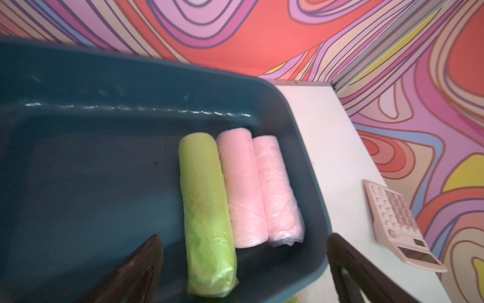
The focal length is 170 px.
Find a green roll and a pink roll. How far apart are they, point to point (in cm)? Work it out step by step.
Green roll: at (209, 237), depth ≈ 16.7 cm
Pink roll: at (234, 140), depth ≈ 22.5 cm
Gap in the image plane ≈ 9.5 cm
Depth gap = 22.5 - 16.7 = 5.8 cm
Straight-line distance = √(gap in the image plane² + depth gap²) = √(9.5² + 5.8²) = 11.1 cm
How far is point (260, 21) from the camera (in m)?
0.286
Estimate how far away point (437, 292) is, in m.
0.333
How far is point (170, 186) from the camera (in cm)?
21.2
